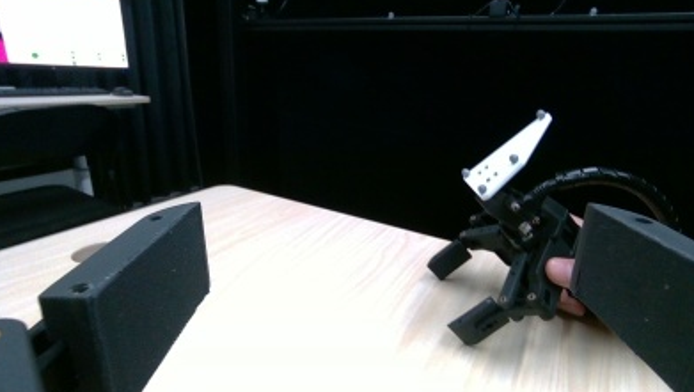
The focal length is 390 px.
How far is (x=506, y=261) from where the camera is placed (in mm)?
361

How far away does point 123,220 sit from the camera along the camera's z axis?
1.628 ft

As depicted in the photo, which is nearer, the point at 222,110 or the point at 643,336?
the point at 643,336

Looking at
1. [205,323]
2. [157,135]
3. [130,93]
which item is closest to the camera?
[205,323]

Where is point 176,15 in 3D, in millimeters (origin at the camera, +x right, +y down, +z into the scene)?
(-1029, -1095, 2318)

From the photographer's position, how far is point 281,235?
473 mm

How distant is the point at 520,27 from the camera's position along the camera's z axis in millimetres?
1001

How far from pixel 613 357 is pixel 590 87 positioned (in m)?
0.928

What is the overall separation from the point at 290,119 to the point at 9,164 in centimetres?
92.6

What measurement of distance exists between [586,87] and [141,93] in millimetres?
2262

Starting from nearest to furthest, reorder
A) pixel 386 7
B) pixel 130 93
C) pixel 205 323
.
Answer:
1. pixel 205 323
2. pixel 386 7
3. pixel 130 93

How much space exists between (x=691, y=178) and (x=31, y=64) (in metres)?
2.303

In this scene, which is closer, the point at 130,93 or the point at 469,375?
the point at 469,375

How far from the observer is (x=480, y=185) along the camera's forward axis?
0.971 ft

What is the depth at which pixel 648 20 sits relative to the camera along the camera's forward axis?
85.2cm

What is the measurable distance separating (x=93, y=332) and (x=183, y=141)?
2683 mm

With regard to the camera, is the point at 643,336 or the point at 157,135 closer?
the point at 643,336

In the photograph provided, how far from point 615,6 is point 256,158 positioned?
1.343 m

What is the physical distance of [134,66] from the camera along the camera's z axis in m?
2.172

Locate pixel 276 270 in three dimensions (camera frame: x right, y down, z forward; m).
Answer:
(-0.072, 0.076, 0.394)

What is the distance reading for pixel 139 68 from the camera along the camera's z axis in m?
2.238

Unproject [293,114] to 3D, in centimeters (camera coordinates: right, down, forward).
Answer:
(-22.4, -34.5, 162.6)

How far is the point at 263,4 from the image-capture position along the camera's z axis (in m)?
1.484
